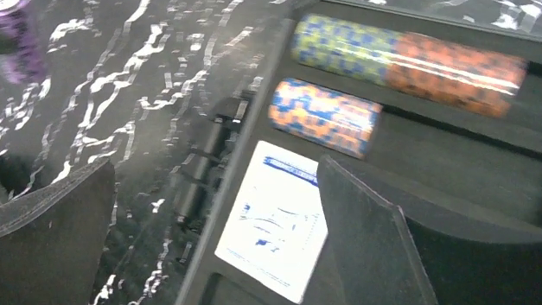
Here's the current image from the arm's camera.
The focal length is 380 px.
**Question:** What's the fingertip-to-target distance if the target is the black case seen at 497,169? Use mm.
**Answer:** 192 millimeters

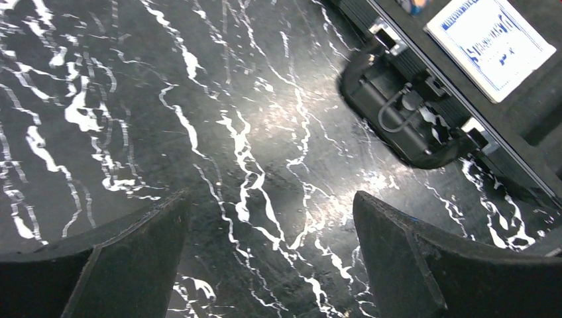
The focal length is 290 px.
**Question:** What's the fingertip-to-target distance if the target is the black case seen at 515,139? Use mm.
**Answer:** 238 millimeters

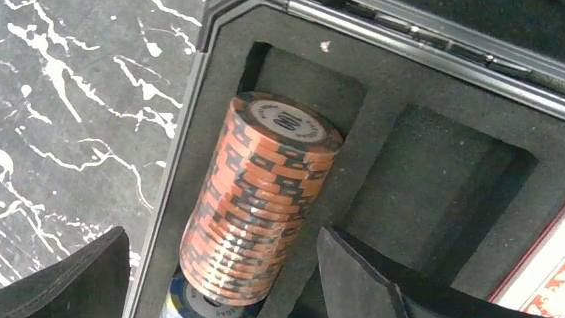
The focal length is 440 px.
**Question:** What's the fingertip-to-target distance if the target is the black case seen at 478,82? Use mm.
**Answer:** 89 millimeters

